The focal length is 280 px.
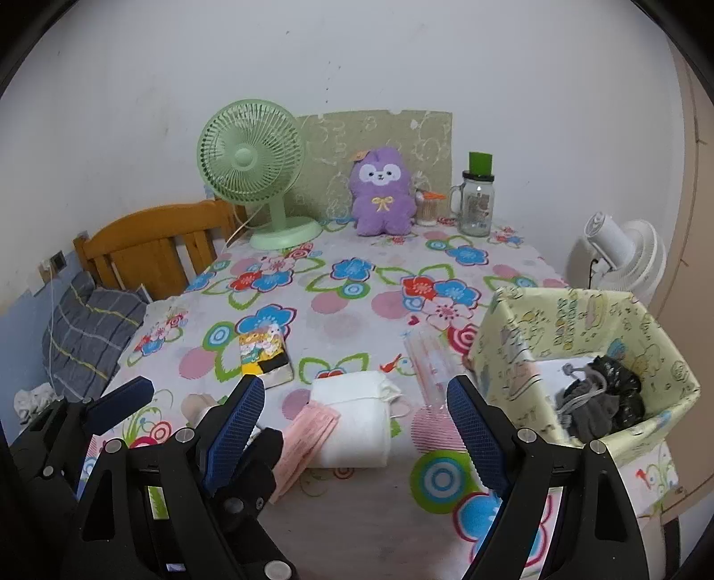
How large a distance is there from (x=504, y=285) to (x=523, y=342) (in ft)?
0.899

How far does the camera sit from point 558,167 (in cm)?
54.2

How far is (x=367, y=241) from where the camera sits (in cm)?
56.0

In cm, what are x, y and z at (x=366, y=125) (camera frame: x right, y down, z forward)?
(2.8, -43.8, 56.4)

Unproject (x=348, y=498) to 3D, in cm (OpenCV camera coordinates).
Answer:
(-0.5, 14.7, 17.4)

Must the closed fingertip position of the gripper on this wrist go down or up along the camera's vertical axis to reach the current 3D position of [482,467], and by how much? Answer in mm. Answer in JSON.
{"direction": "down", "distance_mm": 18}

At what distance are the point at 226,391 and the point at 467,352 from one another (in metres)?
0.271

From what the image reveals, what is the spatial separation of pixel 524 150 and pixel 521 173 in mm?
69

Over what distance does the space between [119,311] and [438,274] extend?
0.988 metres

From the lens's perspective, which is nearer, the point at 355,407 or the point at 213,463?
the point at 213,463

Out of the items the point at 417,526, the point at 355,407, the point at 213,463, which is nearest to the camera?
the point at 213,463

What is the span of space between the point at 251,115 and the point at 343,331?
1.338 feet

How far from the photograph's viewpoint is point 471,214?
1.746 ft

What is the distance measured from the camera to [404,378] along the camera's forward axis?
269mm

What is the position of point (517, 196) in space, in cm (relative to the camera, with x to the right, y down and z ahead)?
(44.6, -30.2, 61.6)

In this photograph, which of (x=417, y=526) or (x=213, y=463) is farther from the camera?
(x=417, y=526)

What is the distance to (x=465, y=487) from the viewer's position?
16.9cm

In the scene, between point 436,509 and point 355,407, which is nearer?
point 436,509

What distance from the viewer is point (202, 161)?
0.428 metres

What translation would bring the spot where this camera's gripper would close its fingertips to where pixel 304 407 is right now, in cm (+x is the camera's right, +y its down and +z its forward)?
(-4.6, 5.3, 10.0)

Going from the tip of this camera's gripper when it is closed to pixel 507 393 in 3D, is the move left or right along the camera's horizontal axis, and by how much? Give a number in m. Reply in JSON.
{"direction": "right", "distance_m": 0.106}

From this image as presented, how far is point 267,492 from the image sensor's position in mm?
82

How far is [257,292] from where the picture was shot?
0.431m

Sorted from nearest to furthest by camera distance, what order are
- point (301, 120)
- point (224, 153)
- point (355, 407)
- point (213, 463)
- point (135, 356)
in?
1. point (213, 463)
2. point (355, 407)
3. point (135, 356)
4. point (224, 153)
5. point (301, 120)

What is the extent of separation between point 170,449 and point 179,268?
95.1 centimetres

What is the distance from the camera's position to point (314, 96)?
0.523 meters

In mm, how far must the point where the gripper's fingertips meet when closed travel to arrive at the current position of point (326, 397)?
116
